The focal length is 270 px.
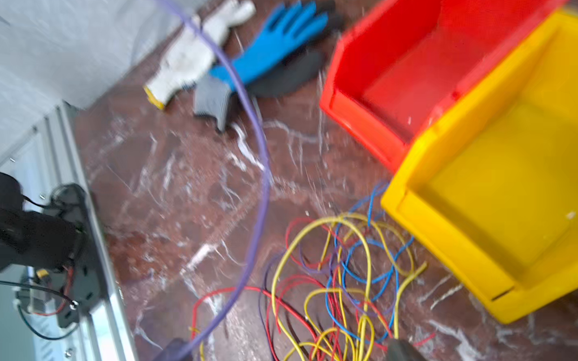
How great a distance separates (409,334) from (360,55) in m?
0.252

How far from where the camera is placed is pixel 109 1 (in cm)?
50.5

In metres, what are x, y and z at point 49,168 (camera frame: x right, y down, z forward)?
(-0.424, -0.018, 0.484)

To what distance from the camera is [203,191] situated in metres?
0.356

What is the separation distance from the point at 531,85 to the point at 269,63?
26.9 cm

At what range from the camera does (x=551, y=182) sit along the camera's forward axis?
0.771 ft

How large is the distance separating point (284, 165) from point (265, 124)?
0.066 m

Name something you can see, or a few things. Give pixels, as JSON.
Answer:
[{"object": "purple cable", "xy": [266, 184]}]

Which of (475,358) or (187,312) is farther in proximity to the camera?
(187,312)

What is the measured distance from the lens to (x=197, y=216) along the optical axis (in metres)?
0.344

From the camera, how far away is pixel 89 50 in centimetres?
53.0

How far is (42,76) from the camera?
1.686 feet

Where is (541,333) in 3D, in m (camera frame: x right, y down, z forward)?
(0.190, 0.108, 0.202)

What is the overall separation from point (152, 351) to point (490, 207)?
36.6cm

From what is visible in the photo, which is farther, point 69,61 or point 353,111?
point 69,61

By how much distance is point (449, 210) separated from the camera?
25.1 centimetres

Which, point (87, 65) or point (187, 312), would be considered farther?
point (87, 65)

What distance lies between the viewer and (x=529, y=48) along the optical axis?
20.7 centimetres
